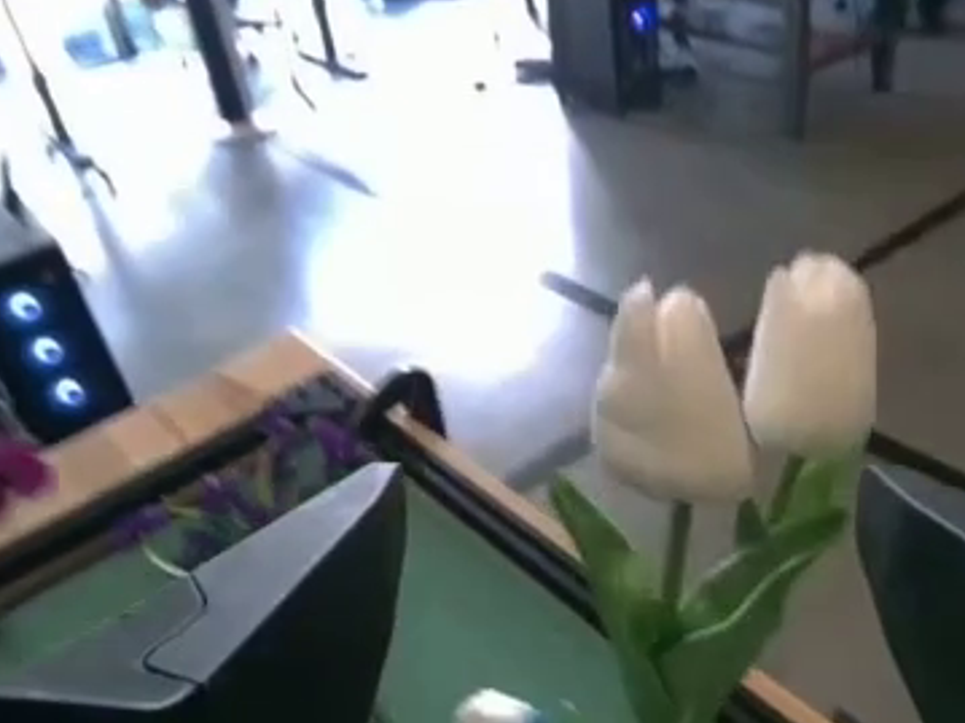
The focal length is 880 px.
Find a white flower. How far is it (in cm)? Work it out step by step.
Position in the image: (667, 412)
Endpoints: (672, 291), (672, 498)
Span in pixels = 498 − 291 = 207 px
Actual span ≈ 4.0 cm
Distance from the camera = focal length × actual span ÷ span in pixels = 880 × 4.0 ÷ 207 = 17.0 cm
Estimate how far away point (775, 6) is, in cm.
310.9
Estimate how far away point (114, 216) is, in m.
3.186
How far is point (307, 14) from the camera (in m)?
4.362
